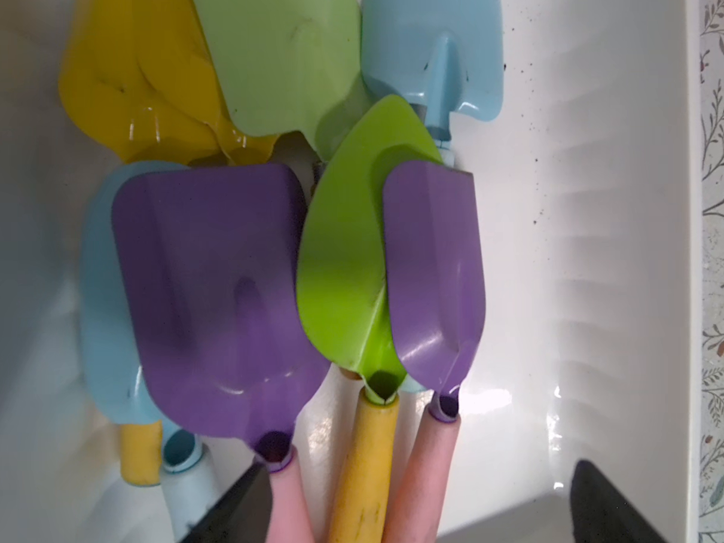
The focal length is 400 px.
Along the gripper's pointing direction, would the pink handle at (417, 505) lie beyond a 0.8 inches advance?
Yes.
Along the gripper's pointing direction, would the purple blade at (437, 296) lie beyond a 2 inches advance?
Yes.
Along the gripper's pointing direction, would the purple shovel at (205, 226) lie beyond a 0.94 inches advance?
Yes.
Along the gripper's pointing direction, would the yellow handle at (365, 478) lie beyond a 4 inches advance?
No.
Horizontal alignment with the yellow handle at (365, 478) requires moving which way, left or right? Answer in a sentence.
To bring the tool in line with the yellow handle at (365, 478), nudge it left.
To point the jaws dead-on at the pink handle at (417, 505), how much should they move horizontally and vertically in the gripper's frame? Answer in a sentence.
The in-plane displacement from the gripper axis to the pink handle at (417, 505) amounts to 0.1 centimeters left and 8.1 centimeters down.
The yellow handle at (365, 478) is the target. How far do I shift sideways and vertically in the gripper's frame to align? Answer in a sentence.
In gripper coordinates, pointing the fingers straight at the yellow handle at (365, 478) calls for a shift of 2.1 centimeters left and 6.1 centimeters down.
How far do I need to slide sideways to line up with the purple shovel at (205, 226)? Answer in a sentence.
The TCP must translate sideways to align with the purple shovel at (205, 226), by 7.0 centimeters left.
